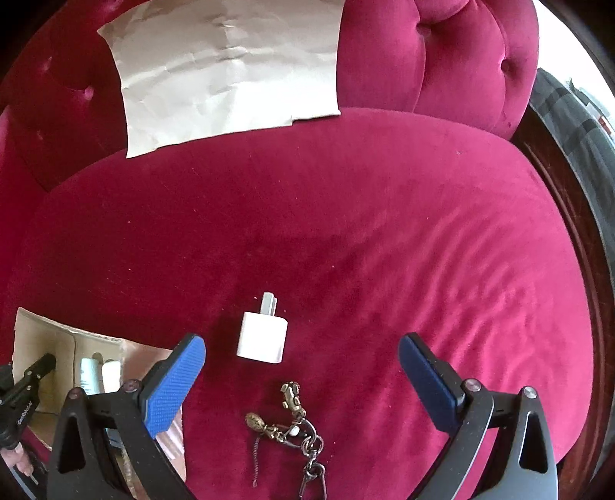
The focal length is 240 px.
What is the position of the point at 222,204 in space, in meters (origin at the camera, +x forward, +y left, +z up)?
(0.204, 0.075, 0.056)

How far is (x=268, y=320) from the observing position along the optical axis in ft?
0.467

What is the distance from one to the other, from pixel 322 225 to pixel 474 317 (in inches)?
6.14

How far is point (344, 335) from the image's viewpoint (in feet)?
0.528

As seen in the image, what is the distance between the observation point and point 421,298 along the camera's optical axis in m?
0.169

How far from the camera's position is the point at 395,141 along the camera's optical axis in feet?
0.777

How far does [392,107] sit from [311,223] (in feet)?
0.837

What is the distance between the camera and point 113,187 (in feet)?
0.749

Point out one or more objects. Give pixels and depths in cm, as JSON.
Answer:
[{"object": "keychain", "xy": [292, 427], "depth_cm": 13.3}, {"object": "seat cushion", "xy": [346, 231], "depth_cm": 19.0}, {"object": "small white plug adapter", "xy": [262, 341], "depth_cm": 13.8}]

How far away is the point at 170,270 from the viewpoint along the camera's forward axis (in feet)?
0.593

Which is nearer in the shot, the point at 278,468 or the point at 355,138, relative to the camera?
the point at 278,468

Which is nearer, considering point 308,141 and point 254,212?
point 254,212

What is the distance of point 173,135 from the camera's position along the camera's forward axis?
24.7 cm

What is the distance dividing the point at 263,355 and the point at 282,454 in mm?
80

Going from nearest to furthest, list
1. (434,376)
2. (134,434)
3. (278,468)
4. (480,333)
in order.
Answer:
(134,434), (434,376), (278,468), (480,333)

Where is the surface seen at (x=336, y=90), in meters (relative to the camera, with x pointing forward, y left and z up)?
(0.256, -0.044, 0.239)

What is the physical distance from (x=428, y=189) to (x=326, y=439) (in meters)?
0.239

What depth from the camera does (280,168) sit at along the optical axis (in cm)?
21.9
